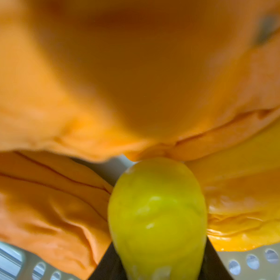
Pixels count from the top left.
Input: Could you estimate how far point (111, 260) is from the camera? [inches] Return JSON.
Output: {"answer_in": 2.6}
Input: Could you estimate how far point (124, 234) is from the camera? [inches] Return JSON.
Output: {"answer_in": 2.6}
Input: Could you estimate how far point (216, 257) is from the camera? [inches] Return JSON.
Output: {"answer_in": 2.4}
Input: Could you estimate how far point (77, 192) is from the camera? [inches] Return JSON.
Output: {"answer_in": 4.0}
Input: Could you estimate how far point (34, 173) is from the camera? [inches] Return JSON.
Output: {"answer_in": 3.7}
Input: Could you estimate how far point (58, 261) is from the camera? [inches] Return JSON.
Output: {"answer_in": 4.1}
